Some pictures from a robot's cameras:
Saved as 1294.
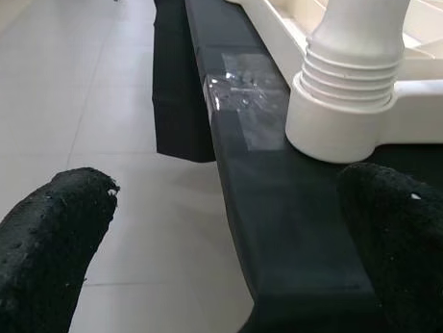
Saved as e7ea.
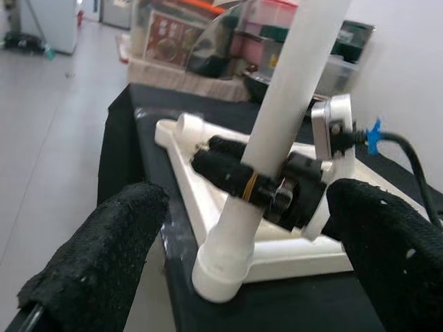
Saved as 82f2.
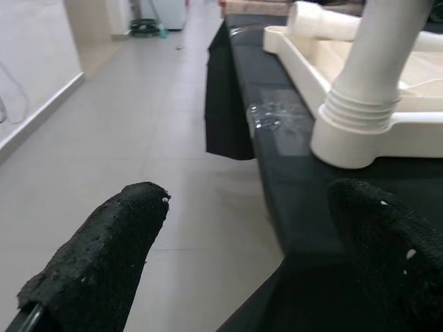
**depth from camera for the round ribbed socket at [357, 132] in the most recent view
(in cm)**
21.6 cm.

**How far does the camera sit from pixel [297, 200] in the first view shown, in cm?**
22.1 cm.

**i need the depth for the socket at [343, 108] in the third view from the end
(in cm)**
21.7 cm.

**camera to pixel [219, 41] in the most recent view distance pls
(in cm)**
81.5 cm.

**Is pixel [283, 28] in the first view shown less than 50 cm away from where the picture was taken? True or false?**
True.

